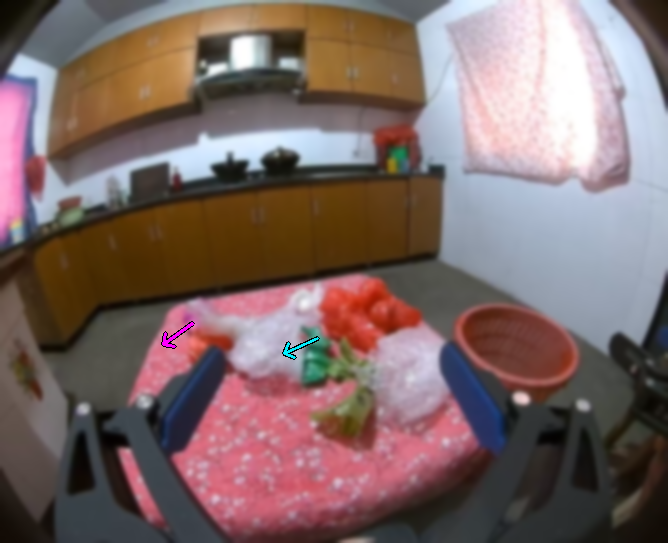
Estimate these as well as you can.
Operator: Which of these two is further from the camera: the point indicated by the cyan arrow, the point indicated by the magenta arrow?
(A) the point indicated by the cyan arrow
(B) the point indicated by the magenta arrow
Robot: B
